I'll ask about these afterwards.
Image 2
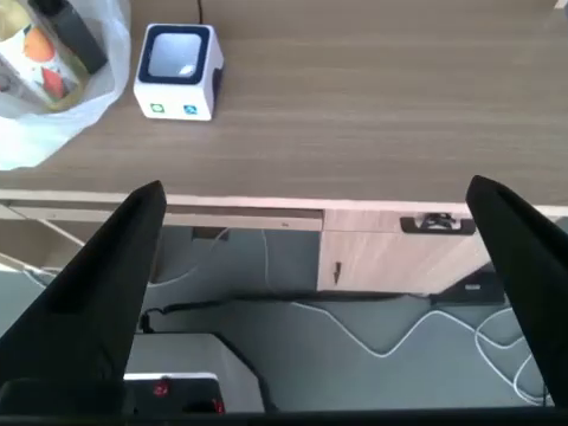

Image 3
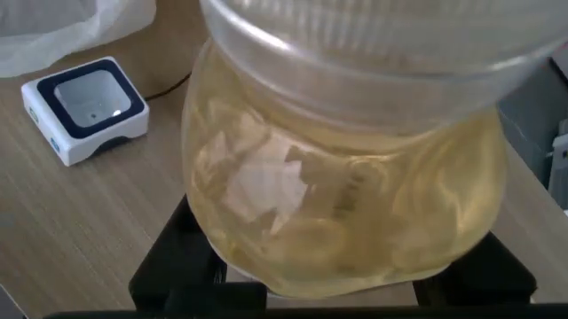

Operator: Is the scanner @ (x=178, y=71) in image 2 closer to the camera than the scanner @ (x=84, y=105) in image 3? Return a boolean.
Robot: False
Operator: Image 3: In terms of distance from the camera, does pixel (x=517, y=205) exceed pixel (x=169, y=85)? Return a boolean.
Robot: False
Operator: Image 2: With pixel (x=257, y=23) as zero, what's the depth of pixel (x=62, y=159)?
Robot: Around -8.6 cm
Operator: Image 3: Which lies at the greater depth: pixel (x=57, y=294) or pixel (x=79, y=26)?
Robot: Pixel (x=79, y=26)
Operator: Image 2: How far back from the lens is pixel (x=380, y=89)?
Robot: Around 53.5 cm
